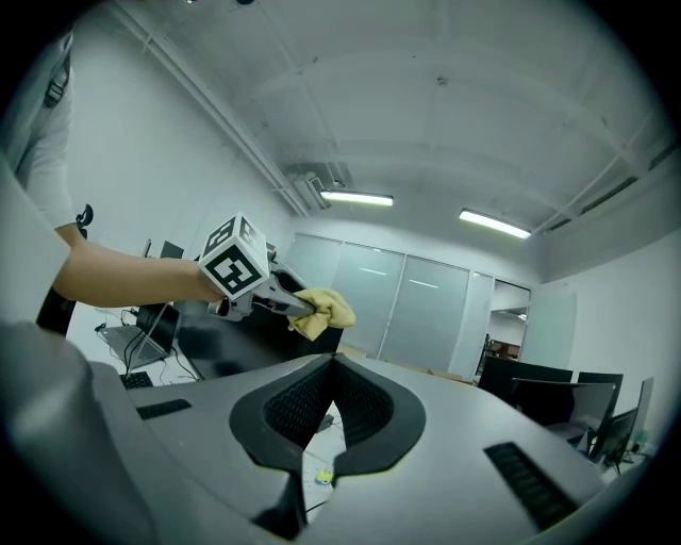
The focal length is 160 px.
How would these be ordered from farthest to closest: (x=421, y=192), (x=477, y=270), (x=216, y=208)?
(x=421, y=192) → (x=477, y=270) → (x=216, y=208)

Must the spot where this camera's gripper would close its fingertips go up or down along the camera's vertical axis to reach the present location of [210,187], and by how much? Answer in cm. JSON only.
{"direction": "up", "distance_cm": 123.6}

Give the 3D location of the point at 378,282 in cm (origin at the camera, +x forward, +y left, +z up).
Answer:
(273.7, -69.2, -18.1)

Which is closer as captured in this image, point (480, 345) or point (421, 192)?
point (480, 345)

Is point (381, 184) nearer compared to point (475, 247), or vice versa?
point (475, 247)

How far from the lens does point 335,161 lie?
2.464m

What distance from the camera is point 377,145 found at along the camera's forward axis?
82.42 inches

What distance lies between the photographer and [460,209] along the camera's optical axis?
2554 millimetres

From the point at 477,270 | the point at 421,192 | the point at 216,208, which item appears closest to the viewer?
the point at 216,208

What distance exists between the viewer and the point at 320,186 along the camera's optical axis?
2792 mm

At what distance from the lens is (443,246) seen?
255.5cm

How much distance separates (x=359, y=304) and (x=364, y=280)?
440 mm

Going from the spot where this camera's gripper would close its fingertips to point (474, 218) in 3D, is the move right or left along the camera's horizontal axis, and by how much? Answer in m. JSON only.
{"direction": "right", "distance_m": 1.901}

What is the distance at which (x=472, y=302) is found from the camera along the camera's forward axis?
221.5 cm

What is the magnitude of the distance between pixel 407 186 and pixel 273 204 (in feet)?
8.653

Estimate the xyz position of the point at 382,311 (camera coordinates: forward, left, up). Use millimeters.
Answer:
(2607, -741, -658)

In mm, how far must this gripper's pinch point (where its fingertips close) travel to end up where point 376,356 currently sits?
2793

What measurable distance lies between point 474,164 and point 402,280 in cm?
214.7

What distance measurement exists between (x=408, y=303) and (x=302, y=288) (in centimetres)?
258.1

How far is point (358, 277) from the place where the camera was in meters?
2.858

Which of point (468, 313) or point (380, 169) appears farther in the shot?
point (380, 169)

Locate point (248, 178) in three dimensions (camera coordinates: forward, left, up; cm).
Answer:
(227.8, 151.1, 158.1)

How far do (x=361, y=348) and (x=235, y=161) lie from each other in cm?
366.5

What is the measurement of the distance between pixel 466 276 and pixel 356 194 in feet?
7.518

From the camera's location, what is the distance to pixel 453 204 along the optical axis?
2.615m

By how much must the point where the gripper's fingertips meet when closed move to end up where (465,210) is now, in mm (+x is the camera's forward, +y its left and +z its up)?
(1673, -1739, 898)

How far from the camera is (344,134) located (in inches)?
82.09
